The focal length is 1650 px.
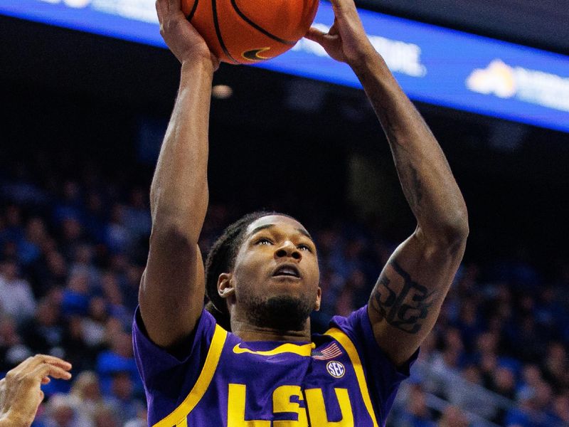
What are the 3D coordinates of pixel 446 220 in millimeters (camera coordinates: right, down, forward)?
(390, 18, 3973)

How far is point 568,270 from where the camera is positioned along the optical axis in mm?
20094

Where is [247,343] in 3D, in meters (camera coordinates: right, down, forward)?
(-0.10, 0.34, 4.34)

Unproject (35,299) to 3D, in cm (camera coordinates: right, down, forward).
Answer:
(-175, 61, 1154)

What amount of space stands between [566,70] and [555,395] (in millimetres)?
3148

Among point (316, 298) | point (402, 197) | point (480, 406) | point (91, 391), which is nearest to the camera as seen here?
point (316, 298)

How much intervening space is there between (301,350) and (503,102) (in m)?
11.4

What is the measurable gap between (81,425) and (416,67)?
6284mm

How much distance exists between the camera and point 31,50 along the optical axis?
1546cm

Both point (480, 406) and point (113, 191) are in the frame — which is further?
point (113, 191)

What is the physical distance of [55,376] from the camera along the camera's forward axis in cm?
414

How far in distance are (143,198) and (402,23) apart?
133 inches

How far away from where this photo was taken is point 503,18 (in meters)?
15.3

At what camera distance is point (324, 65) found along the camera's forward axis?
14.3 metres

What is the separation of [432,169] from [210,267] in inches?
55.7

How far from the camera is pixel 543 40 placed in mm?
15852

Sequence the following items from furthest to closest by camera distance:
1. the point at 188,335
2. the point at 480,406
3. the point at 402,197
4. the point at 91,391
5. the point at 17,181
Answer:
the point at 402,197, the point at 17,181, the point at 480,406, the point at 91,391, the point at 188,335

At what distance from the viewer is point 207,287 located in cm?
522

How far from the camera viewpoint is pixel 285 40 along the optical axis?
13.8 ft

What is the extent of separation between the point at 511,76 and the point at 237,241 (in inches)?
416

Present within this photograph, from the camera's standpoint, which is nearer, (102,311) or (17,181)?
(102,311)

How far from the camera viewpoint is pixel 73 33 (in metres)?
13.8
